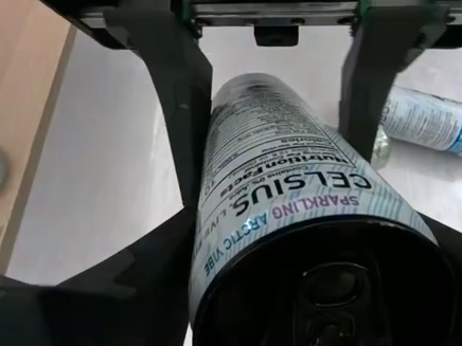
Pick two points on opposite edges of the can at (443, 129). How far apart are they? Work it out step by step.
True size ≈ 5.4 cm
Edge pixels: (438, 149), (451, 100)
Apparent size = √((451 − 438)² + (149 − 100)²) = 51 px
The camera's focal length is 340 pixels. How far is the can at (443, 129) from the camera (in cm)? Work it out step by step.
Depth = focal length × true size / apparent size = 340 × 5.4 / 51 = 36.0 cm
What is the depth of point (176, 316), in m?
0.076
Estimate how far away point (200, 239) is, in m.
0.075
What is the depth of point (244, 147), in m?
0.095
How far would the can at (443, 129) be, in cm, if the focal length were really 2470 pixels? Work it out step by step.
Depth = focal length × true size / apparent size = 2470 × 5.4 / 51 = 261.5 cm
